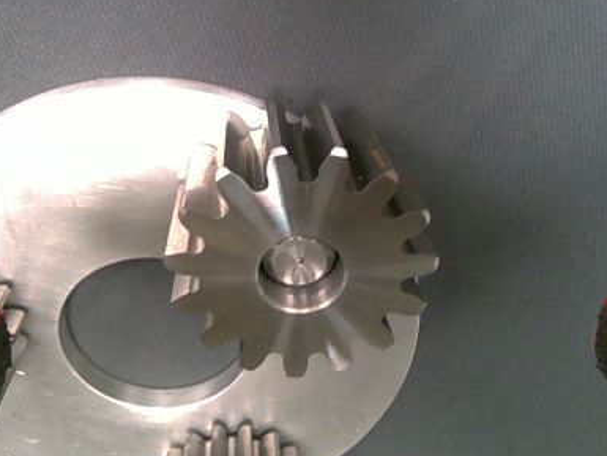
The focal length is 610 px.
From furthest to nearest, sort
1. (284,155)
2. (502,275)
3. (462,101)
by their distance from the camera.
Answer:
(502,275) → (462,101) → (284,155)

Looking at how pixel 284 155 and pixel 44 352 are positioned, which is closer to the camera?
pixel 284 155

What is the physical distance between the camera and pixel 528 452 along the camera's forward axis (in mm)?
208

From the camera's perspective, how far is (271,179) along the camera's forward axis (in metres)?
0.101

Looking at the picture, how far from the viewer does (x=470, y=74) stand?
138mm

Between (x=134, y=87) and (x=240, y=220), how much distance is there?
0.044m

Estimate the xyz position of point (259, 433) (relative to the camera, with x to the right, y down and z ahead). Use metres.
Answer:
(-0.013, 0.058, 0.180)

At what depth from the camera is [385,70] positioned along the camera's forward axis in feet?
0.444

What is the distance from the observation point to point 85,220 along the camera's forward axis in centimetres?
13.7

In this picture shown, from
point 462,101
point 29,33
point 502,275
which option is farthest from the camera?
point 502,275

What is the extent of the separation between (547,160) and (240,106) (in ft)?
0.256

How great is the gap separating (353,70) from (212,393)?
0.321 ft

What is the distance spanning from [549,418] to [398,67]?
0.418 ft

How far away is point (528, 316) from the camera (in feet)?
0.587

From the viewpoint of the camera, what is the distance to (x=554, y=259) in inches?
6.70

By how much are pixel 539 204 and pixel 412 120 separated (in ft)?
0.142

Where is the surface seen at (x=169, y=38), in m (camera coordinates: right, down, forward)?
(-0.029, -0.041, 0.126)

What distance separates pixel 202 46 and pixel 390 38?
0.041m

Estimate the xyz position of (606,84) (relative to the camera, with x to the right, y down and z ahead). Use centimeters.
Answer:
(7.1, -3.4, 14.5)

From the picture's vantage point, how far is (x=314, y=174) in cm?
10.4

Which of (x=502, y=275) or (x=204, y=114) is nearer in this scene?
(x=204, y=114)

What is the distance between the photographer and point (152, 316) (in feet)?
0.536

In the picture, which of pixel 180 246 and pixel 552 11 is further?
pixel 552 11
